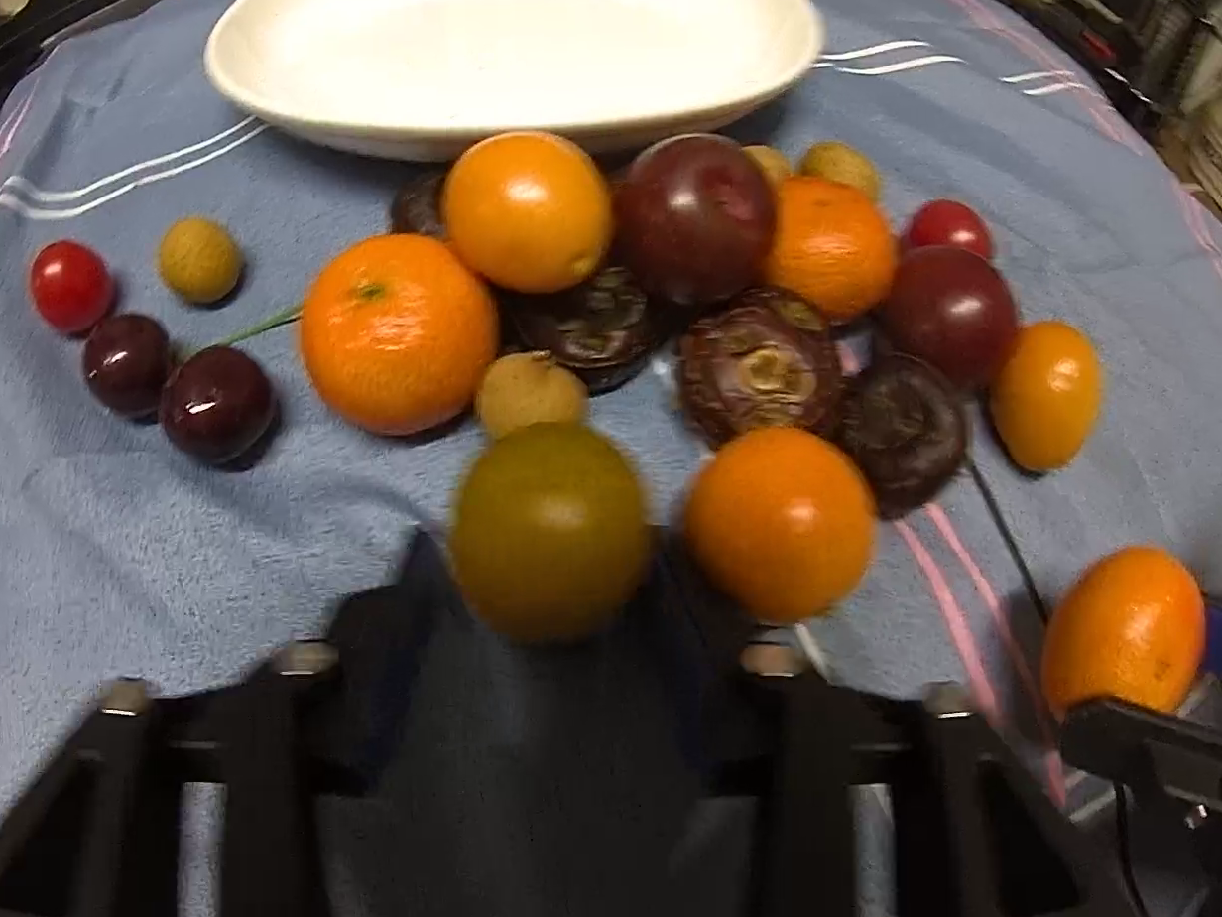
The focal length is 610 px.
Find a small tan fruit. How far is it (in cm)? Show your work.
Location: (522, 390)
Opposite edges: (475, 402), (580, 381)
Size in the image = sqrt((580 - 475)^2 + (402 - 381)^2) = 107 px
True size ≈ 2.2 cm
Distance from the camera = focal length * true size / size in the image = 610 * 2.2 / 107 = 12.5 cm
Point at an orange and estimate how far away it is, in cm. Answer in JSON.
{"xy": [395, 323], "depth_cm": 11.7}
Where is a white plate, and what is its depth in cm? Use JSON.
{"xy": [428, 36], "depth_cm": 23.0}
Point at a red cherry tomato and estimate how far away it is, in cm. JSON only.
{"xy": [70, 282], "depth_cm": 14.2}
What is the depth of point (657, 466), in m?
0.134
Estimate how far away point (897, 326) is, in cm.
13.2
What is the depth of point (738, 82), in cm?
20.5
